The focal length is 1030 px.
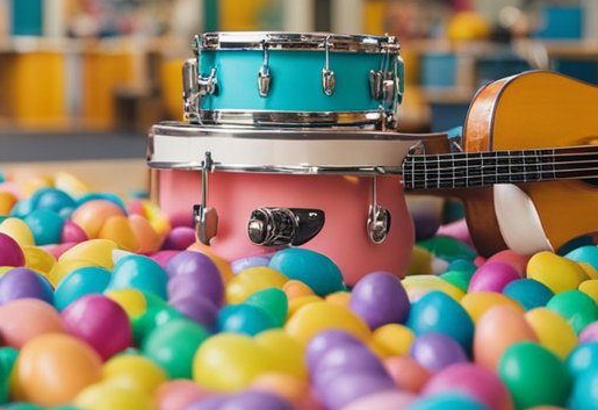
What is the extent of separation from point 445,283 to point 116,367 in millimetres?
640

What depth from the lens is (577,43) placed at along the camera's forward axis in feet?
33.0

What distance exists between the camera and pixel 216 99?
1886 mm

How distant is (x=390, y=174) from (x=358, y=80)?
205 mm

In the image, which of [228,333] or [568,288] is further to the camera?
[568,288]

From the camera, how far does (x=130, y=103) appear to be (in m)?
9.37

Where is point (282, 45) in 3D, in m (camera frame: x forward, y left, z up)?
(1.81, 0.03, 0.28)

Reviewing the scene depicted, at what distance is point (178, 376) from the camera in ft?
3.85

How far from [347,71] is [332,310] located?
680 mm

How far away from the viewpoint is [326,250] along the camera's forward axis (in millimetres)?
1820

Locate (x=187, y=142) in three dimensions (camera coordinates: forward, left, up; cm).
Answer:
(183, 20, 11)

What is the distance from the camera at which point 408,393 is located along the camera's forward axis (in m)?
1.05

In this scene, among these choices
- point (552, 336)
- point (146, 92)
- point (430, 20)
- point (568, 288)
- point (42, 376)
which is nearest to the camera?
point (42, 376)

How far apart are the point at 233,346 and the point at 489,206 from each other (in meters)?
0.91

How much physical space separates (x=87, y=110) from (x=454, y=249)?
28.9ft

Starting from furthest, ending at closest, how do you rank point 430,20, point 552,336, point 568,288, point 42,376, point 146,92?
point 430,20 → point 146,92 → point 568,288 → point 552,336 → point 42,376

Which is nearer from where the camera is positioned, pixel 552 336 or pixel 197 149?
pixel 552 336

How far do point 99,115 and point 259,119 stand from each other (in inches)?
349

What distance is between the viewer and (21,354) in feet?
3.68

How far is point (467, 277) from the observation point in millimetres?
1774

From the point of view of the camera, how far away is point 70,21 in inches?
440

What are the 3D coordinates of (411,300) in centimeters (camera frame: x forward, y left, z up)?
(155, -16, -14)
